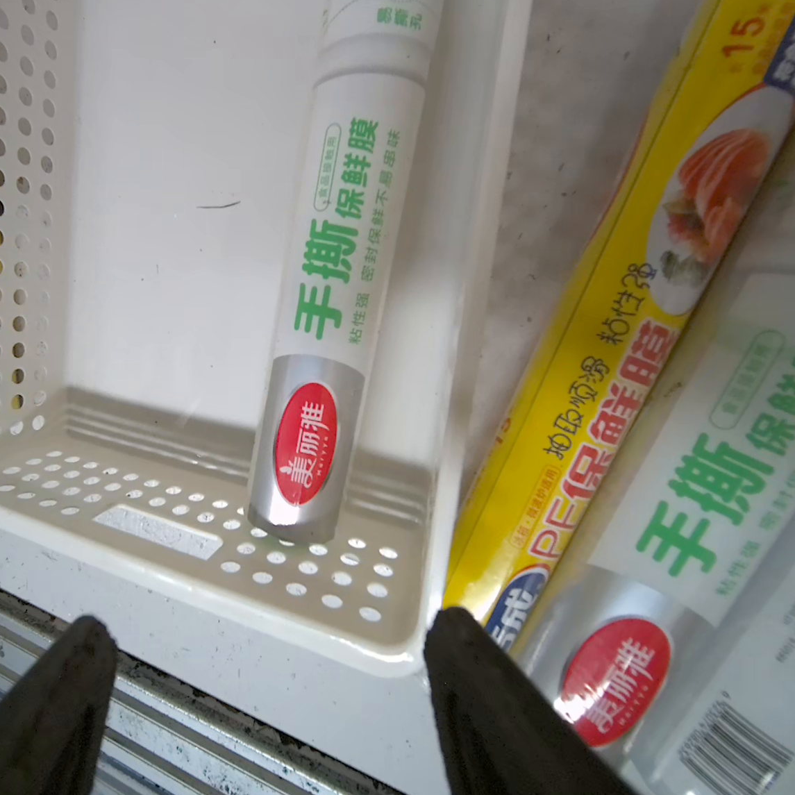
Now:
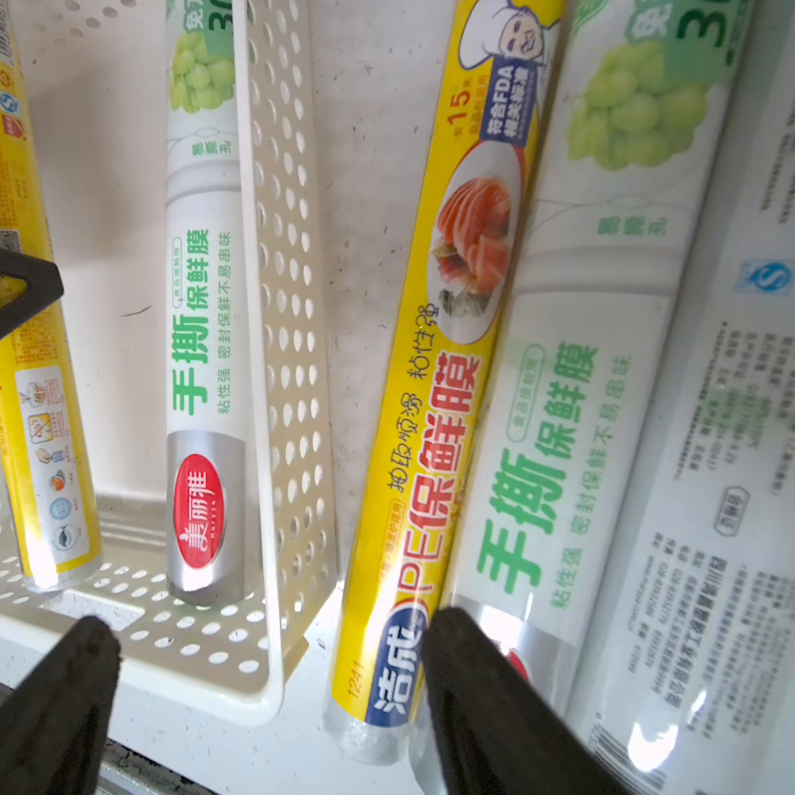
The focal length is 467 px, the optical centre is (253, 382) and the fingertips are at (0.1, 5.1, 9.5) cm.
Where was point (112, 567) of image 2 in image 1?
[162, 485]
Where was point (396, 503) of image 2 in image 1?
[550, 470]
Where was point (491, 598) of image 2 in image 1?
[647, 576]
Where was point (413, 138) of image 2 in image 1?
[620, 65]
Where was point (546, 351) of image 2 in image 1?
[786, 340]
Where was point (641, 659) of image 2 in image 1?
out of view
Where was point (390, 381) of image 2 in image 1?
[564, 340]
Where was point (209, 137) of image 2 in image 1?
[401, 2]
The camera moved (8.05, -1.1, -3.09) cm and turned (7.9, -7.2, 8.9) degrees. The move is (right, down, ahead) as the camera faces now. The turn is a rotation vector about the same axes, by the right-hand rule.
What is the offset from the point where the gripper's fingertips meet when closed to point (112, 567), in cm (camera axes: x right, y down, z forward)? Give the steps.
In image 1: (162, 485)
Lens distortion: small
Corrected for the turn = (162, 485) rotated by (-7.9, 7.2, -8.9) degrees = (242, 562)
Shift in x = 242 − 112 = 130 px
Pixels from centre = 242 − 253 = -11 px
Depth = (focal length × move right − pixels from centre × move ahead) ÷ shift = (467 × 8.05 − (-11) × (-3.09)) ÷ 130 = (3759.35 − 33.99) ÷ 130 = 3725.36 ÷ 130 = 28.7 cm
Right of the camera ≈ -8.7 cm
Down from the camera ≈ 10.6 cm
Offset = (right, down, depth) − fingertips = (-8.7, 10.6, 28.7) − (0.1, 5.1, 9.5) = (-8.8, 5.5, 19.2) cm
If I closed now, would that point be between the fingertips? no
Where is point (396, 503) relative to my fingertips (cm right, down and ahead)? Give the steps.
In image 1: (550, 470)
Lens distortion: small
Corrected for the turn = (550, 470) rotated by (-7.9, 7.2, -8.9) degrees = (669, 492)
Shift in x = 669 − 396 = 273 px
Pixels from centre = 669 − 253 = 416 px
Depth = (focal length × move right − pixels from centre × move ahead) ÷ shift = (467 × 8.05 − 416 × (-3.09)) ÷ 273 = (3759.35 − (-1285.44)) ÷ 273 = 5044.79 ÷ 273 = 18.5 cm
Right of the camera ≈ 5.6 cm
Down from the camera ≈ 4.5 cm
Offset = (right, down, depth) − fingertips = (5.6, 4.5, 18.5) − (0.1, 5.1, 9.5) = (5.5, -0.6, 9.0) cm
If I closed now, would that point be between the fingertips? no
